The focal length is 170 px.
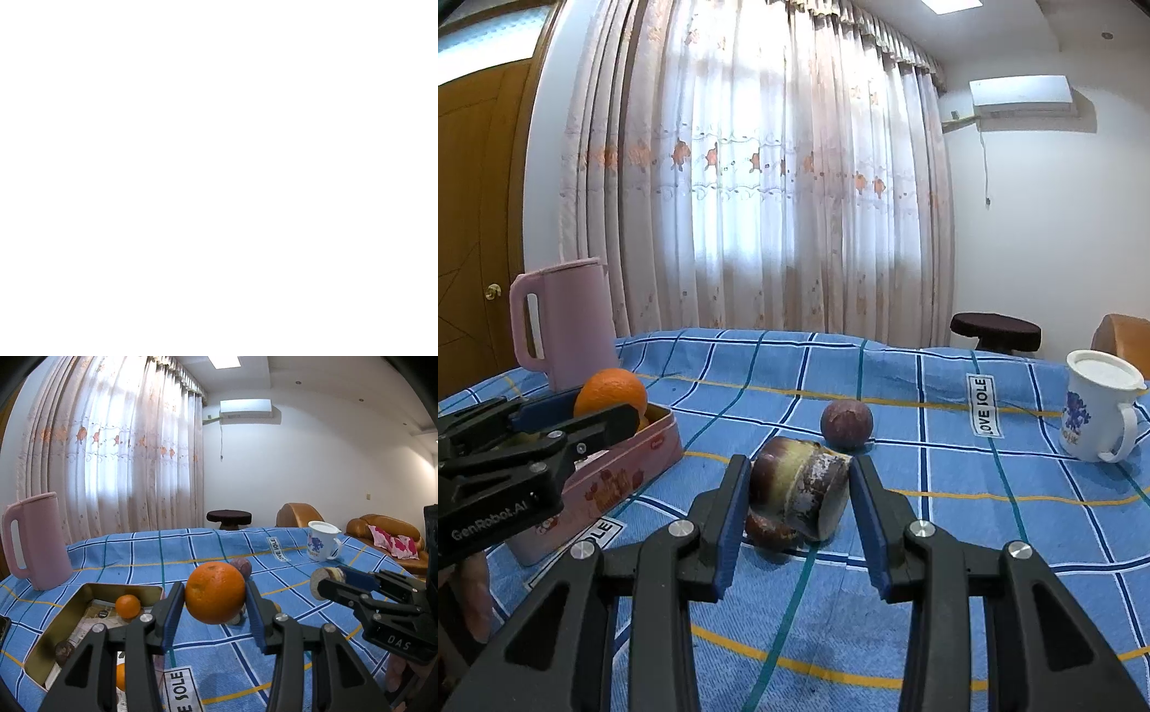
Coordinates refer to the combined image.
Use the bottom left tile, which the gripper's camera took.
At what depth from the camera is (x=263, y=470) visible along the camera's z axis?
2.305 m

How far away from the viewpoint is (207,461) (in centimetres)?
244.6

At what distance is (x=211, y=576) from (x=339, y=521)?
9.679 ft

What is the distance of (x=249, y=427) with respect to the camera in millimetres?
2120

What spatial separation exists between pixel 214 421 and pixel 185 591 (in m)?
2.916

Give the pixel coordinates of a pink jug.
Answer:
[38, 542]

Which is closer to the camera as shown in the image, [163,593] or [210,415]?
[163,593]

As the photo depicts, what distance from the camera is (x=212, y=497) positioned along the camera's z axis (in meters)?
2.605

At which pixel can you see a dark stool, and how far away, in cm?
(229, 518), 207.9 cm

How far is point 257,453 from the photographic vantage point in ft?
7.346

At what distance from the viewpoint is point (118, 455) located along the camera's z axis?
1010mm

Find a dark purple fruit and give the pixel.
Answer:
[65,652]

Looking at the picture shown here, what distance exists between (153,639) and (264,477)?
2625 mm

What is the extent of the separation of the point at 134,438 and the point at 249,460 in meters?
1.756

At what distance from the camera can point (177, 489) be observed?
6.541 ft

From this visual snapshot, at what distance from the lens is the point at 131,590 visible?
227mm

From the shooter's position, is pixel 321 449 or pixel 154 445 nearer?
pixel 154 445

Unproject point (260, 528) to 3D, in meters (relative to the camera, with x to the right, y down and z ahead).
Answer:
(0.142, -0.045, 0.499)

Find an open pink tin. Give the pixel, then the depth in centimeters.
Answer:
[90,589], 21.8 centimeters

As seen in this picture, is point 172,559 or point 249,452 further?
point 249,452

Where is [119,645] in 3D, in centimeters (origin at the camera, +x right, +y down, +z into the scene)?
(-4.6, 4.9, 6.1)

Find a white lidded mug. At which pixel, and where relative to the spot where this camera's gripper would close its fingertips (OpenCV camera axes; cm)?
[322,545], offset (29.6, -3.0, 26.0)
